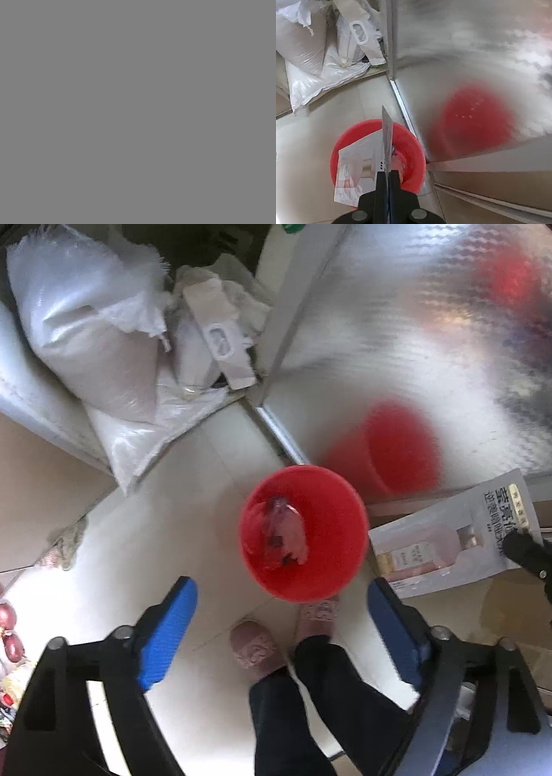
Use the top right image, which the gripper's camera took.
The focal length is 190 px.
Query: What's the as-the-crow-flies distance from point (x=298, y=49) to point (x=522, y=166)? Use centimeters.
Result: 54.4cm
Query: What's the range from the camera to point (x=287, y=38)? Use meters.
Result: 0.378m
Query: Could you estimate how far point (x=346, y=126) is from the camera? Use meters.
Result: 0.668m
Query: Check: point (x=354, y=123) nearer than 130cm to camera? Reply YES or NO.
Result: YES
